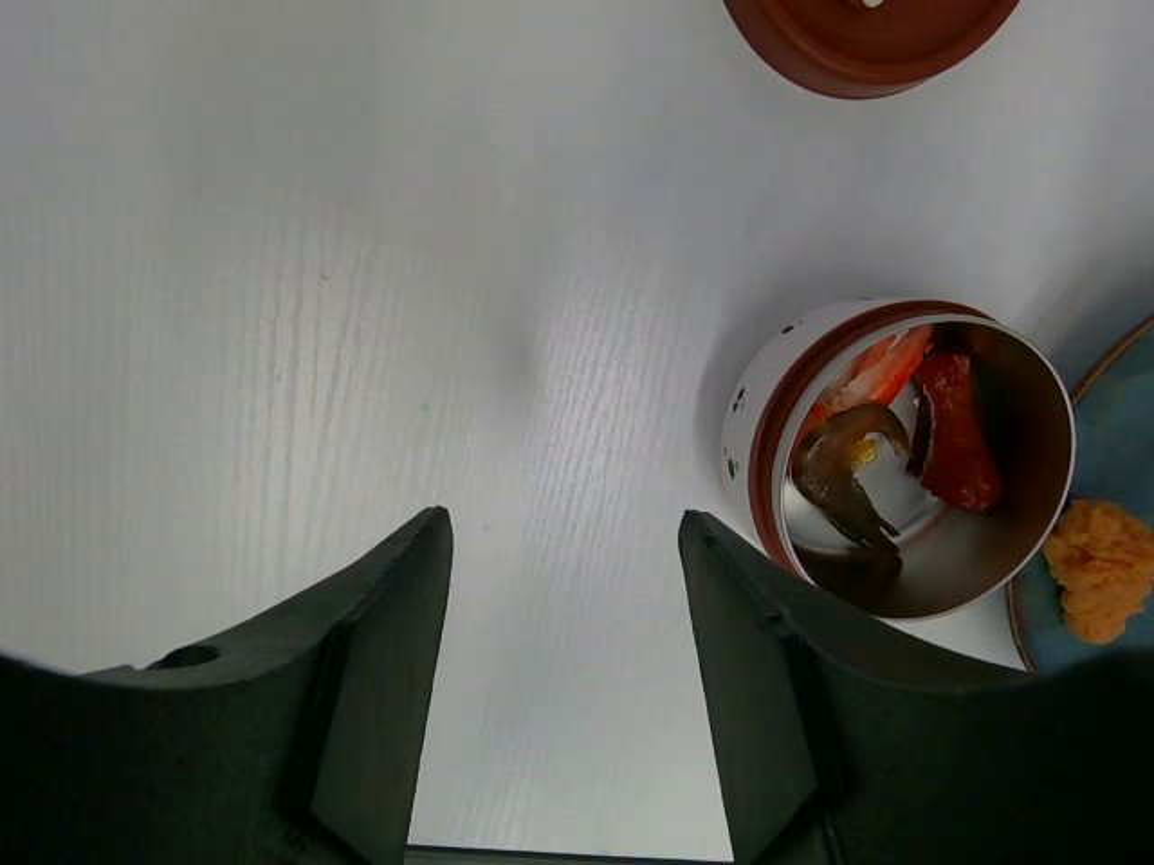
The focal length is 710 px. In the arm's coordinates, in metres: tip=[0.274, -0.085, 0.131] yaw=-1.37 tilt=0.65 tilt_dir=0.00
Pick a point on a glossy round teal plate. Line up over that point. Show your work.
Glossy round teal plate: pixel (1115, 395)
Spot straight below the gripper: (523, 414)
Offset right in the image ≈ 0.242 m
Offset up in the image ≈ 0.009 m
Image right, in the arm's axes = (cos(yaw), sin(yaw)) = (cos(-1.37), sin(-1.37)) = (0.199, -0.980)
Image up, in the arm's axes = (-sin(yaw), cos(yaw)) = (0.980, 0.199)
Move = offset right × image right + offset up × image up = 0.242 × (0.199, -0.980) + 0.009 × (0.980, 0.199) = (0.057, -0.235) m
Goal = tip + move = (0.274, -0.085) + (0.057, -0.235) = (0.331, -0.320) m
Distance to move = √(0.057² + (-0.235)²) = 0.242 m
Lined up already (within 0.02 m)? 0.242 ≥ 0.02, so no
